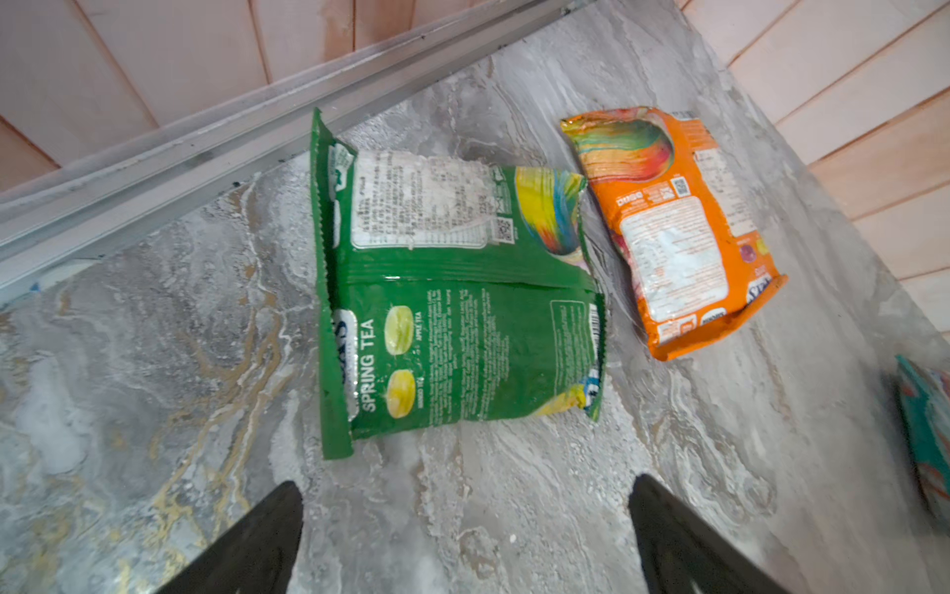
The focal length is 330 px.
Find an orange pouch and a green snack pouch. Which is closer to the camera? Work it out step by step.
Orange pouch: at (674, 209), depth ≈ 20.6 cm
Green snack pouch: at (460, 300), depth ≈ 14.1 cm
Depths: 14.1 < 20.6
Closer to the camera: green snack pouch
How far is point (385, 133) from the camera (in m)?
0.19
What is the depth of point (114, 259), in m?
0.14
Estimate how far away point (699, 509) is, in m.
0.19
